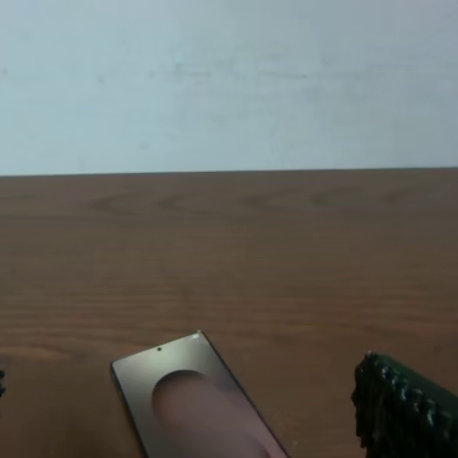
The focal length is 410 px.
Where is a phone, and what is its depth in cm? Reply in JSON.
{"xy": [196, 419], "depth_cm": 26.0}
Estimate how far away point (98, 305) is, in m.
0.360
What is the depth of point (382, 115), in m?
0.622
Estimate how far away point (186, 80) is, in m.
0.557
